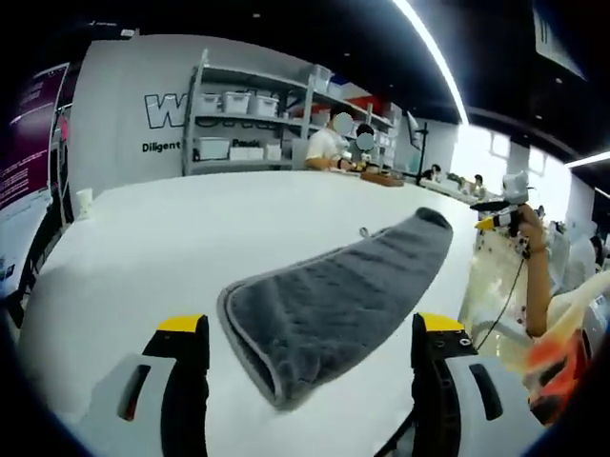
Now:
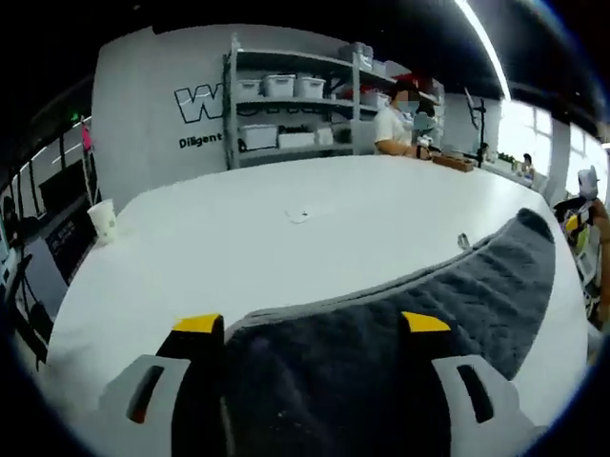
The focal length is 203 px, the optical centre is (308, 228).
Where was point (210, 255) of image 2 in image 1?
[148, 224]
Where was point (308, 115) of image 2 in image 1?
[261, 131]
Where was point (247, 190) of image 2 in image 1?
[182, 192]
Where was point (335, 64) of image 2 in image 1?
[290, 85]
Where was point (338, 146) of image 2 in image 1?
[284, 161]
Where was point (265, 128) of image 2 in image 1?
[219, 140]
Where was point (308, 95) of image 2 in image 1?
[261, 113]
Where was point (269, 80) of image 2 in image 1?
[227, 96]
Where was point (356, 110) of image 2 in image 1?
[305, 130]
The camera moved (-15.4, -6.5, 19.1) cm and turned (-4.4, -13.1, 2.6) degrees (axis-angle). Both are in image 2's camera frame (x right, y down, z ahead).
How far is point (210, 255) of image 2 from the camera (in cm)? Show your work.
Match in image 1: (148, 224)
Lens distortion: too large to triangulate
Depth ≈ 25.9 cm
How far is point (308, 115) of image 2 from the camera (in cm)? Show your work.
Match in image 1: (261, 131)
Lens distortion: too large to triangulate
Depth ≈ 256.5 cm
